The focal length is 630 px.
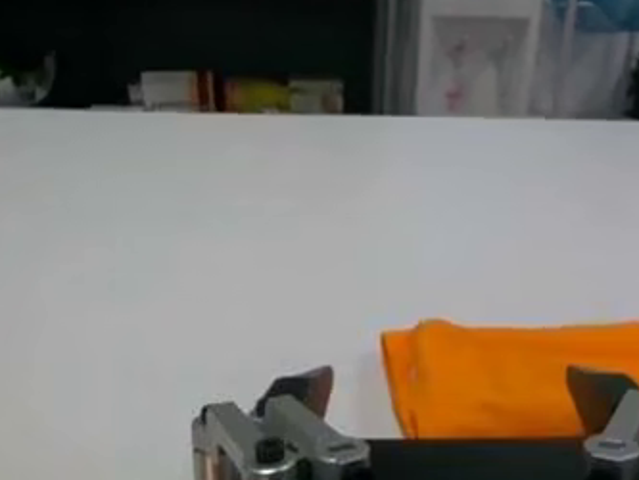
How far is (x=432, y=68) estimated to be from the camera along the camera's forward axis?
4.810ft

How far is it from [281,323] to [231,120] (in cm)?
33.5

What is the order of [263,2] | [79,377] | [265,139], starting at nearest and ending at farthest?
[79,377]
[265,139]
[263,2]

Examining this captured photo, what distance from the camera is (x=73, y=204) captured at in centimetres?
45.6

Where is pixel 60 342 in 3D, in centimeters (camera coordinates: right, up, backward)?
(-12.0, -4.8, -32.3)

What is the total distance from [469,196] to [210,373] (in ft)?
0.827

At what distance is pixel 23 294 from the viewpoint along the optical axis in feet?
1.186

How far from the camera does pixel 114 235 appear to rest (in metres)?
0.419

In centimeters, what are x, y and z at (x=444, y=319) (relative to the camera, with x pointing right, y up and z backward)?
(6.6, -4.2, -32.9)

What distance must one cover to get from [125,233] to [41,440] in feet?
0.566

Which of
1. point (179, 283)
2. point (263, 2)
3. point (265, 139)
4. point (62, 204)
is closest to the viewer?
point (179, 283)

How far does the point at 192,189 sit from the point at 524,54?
1.216 meters

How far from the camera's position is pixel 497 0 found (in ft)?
4.544

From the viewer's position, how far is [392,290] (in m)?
0.355

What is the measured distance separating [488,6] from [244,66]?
0.702 m

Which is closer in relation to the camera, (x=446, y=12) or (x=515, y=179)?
(x=515, y=179)

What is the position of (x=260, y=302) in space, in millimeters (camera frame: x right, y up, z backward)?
(-30, -33, -347)

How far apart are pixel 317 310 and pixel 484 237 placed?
0.448 feet

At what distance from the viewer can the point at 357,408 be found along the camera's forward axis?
0.274 m

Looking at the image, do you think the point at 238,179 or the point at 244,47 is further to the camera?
the point at 244,47

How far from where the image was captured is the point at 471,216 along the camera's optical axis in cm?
43.8

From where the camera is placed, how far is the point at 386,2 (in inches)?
64.70
